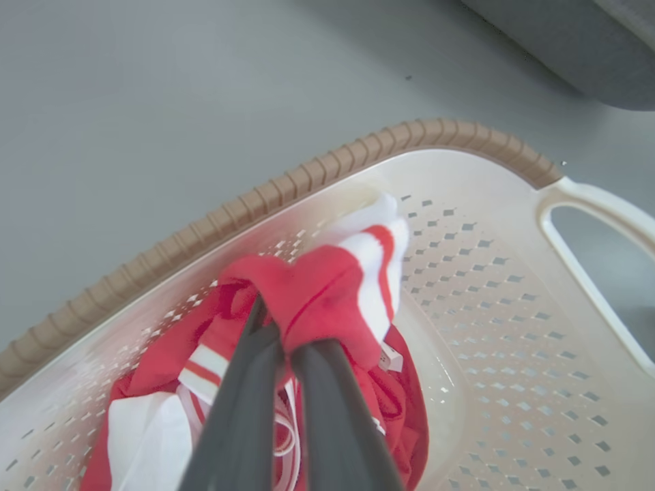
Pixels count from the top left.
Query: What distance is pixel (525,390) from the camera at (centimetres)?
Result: Approx. 19 centimetres
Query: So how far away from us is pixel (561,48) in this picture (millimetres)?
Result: Approx. 272 millimetres
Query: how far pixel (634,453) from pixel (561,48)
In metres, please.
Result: Approx. 0.28 metres
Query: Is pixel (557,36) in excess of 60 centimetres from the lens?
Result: Nope
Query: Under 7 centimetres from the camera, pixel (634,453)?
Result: Nope
